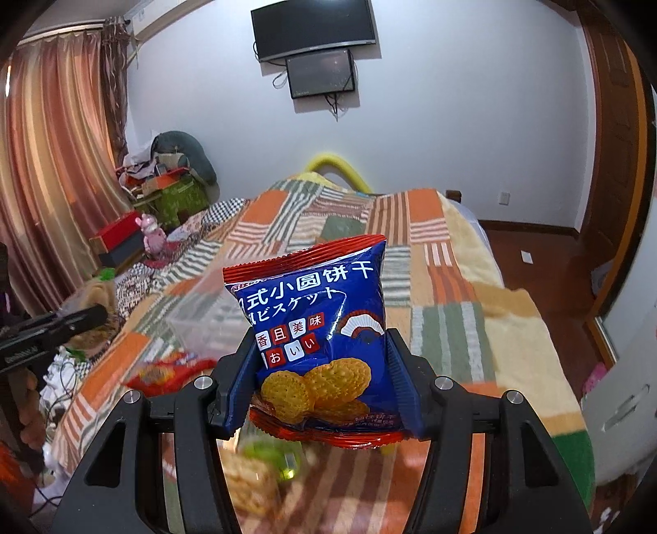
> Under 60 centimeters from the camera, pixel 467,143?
No.
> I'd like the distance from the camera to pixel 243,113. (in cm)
143.0 centimeters.
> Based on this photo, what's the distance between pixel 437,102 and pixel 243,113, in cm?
127.0 centimeters.
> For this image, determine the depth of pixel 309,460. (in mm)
177 millimeters.
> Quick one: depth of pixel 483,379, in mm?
211 millimeters.
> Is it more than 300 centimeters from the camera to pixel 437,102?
No.
